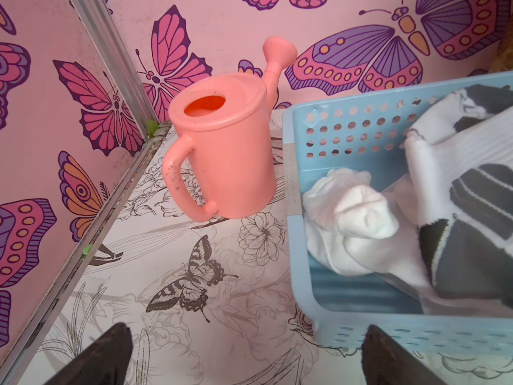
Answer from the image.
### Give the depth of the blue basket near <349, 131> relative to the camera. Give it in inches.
Approximately 10.3 inches.

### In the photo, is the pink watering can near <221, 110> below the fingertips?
Nope.

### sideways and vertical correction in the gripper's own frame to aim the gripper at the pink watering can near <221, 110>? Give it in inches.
0.8 inches left, 2.5 inches up.

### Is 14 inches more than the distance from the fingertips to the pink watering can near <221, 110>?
Yep.

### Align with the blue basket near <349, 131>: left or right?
Right.

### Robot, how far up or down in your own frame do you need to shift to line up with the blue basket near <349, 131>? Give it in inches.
1.5 inches up.

